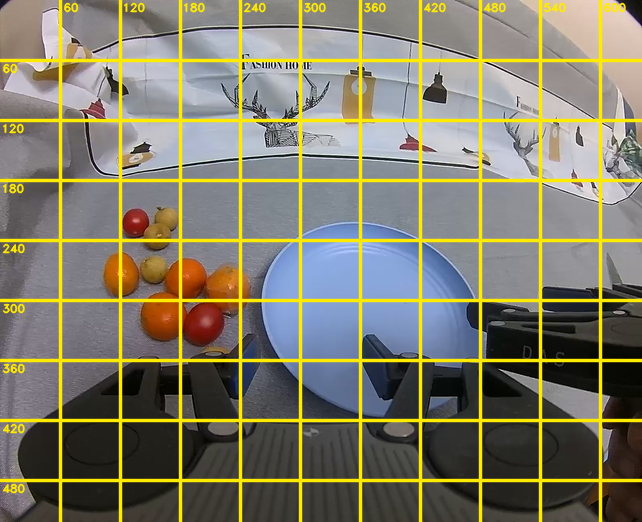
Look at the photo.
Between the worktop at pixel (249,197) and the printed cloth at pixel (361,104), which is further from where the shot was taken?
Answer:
The printed cloth.
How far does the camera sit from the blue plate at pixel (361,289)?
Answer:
278 mm.
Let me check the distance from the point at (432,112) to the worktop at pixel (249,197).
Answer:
442 mm.
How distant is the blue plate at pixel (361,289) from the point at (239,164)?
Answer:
250 mm.
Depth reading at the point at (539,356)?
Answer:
92 mm.
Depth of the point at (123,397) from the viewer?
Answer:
63 mm.
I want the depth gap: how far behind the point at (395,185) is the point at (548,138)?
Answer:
175 mm.
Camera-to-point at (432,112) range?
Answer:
526 mm.
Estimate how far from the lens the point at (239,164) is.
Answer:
392 mm.
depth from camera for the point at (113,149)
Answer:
360 mm.
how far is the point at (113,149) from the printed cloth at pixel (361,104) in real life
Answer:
446 mm.
